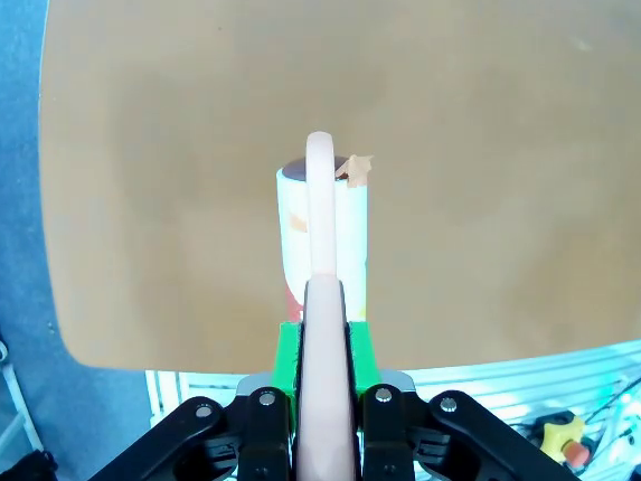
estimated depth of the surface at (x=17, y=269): 111.3 centimetres.
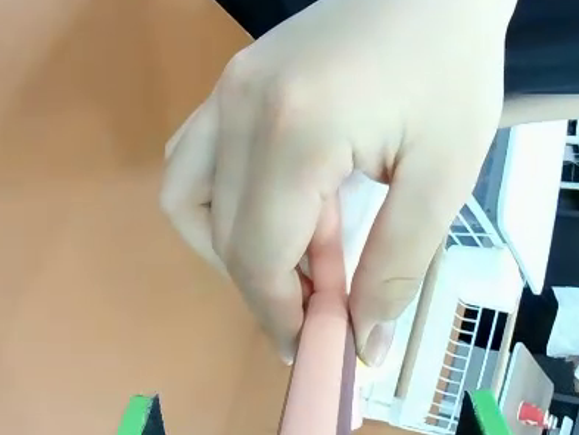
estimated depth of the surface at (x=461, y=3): 17.0 centimetres.
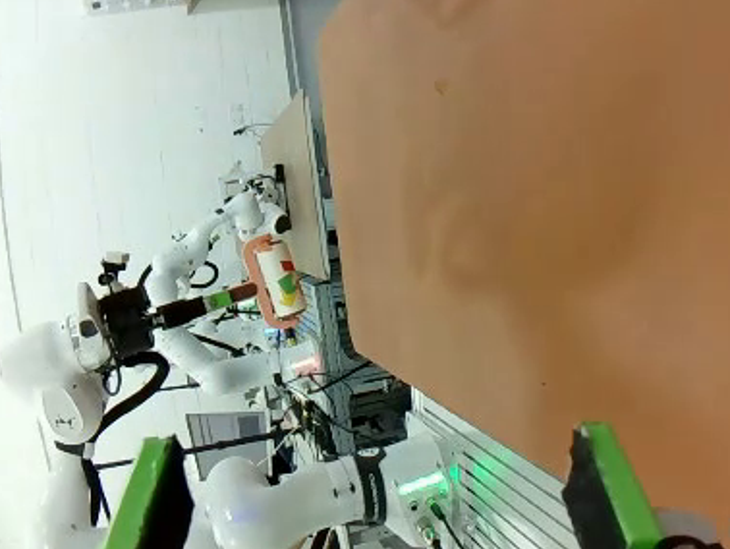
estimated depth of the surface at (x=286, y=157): 240.1 centimetres.
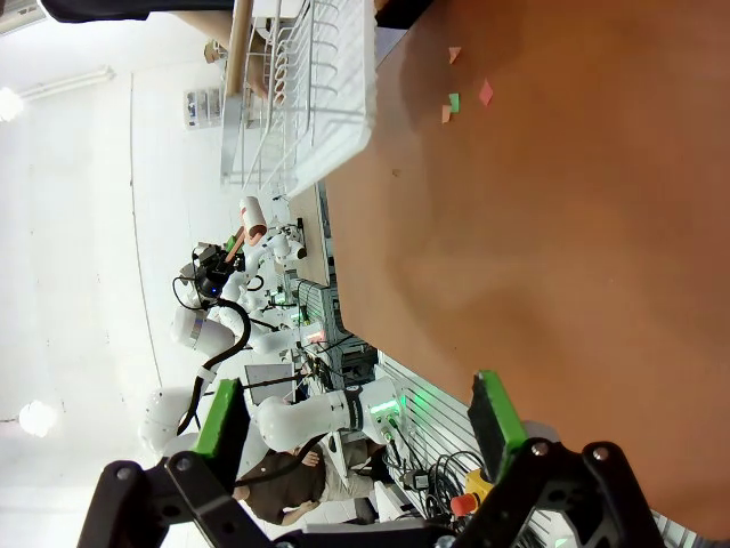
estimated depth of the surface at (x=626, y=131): 27.4 centimetres.
